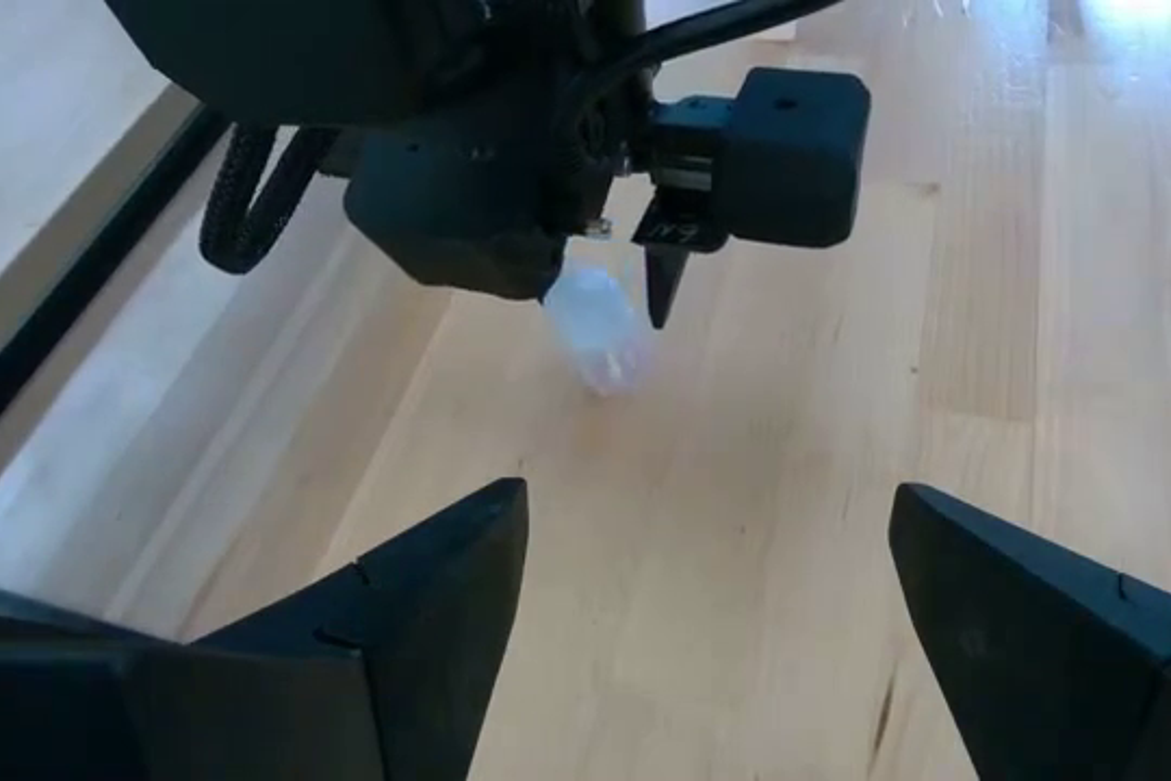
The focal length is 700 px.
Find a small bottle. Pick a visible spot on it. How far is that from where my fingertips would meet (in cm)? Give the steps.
Where the fingertips would meet: at (713, 519), depth ≈ 11.0 cm
Small bottle: at (601, 326), depth ≈ 28.6 cm
Ahead = object depth − fingertip depth = 28.6 − 11.0 = 17.6 cm
Right of the fingertips ≈ -2.9 cm
Down from the fingertips ≈ -4.8 cm
Distance = √(ahead² + right² + down²) = √(17.6² + (-2.9)² + (-4.8)²) = 18.5 cm
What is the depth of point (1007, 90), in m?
0.38
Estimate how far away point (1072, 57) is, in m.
0.38
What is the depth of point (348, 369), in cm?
36.2
